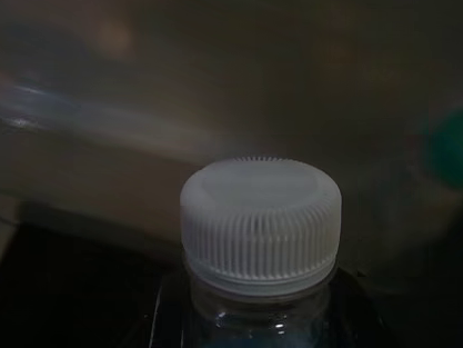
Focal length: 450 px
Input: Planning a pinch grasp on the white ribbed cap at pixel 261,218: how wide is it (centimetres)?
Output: Around 2.7 centimetres across.
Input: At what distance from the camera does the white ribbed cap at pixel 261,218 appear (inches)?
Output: Maybe 2.7 inches.
